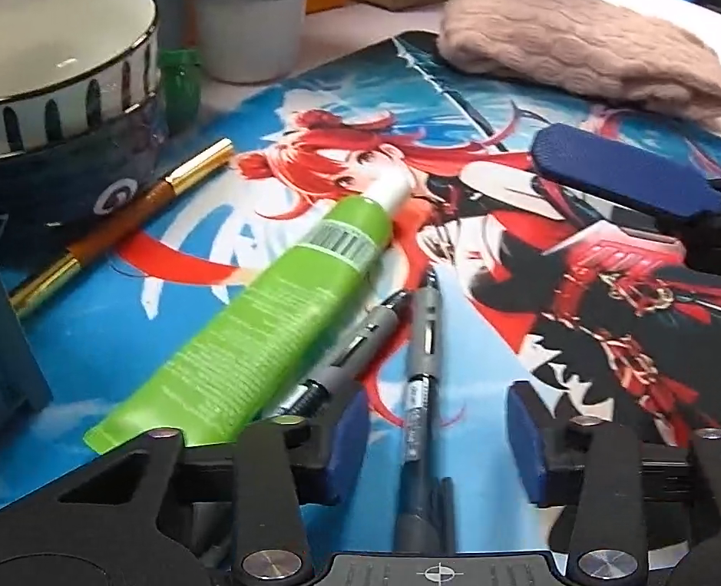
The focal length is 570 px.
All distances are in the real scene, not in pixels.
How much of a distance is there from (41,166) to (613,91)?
1.161 ft

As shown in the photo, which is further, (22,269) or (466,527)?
(22,269)

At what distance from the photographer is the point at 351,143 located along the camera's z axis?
11.47 inches

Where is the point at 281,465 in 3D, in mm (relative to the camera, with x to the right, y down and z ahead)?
(-13, 28, 91)

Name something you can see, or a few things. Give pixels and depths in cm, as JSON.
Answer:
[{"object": "gold-brown pen", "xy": [127, 227], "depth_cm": 21.8}, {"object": "pink knitted cloth", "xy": [587, 51], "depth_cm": 35.4}, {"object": "grey pen", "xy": [422, 389], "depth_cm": 17.0}, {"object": "green tube", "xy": [265, 319], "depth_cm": 17.7}, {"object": "striped bowl", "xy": [42, 89], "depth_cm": 16.0}, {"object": "small green cap", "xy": [184, 74], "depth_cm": 26.5}]

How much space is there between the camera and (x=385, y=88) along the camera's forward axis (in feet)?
1.148

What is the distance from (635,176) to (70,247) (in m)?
0.197

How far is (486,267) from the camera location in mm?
225

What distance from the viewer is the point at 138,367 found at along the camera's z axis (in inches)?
6.94

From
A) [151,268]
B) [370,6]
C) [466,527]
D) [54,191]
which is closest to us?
[466,527]

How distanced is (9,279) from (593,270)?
0.238 meters

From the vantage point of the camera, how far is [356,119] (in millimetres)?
314

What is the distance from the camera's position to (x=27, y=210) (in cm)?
18.3

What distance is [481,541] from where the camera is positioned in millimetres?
140

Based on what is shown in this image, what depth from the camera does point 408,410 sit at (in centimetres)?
16.5

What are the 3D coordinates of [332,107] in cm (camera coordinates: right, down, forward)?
(-1.8, -10.7, 32.2)

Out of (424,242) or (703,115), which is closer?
(424,242)

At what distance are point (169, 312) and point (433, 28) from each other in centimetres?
37.9
